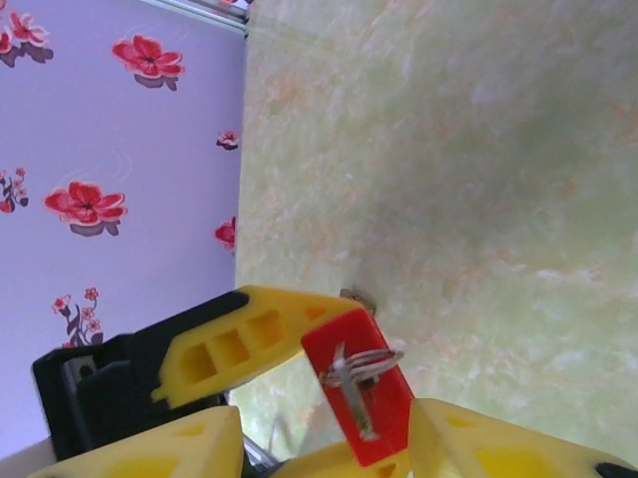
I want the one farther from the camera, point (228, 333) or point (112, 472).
Point (228, 333) is the farther one.
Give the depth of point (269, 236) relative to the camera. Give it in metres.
0.636 meters.
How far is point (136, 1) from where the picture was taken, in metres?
The camera is 0.761 meters from point (136, 1).
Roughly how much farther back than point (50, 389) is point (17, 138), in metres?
The gap is 0.526 meters.
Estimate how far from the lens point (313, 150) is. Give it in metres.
I'd estimate 0.552 meters.
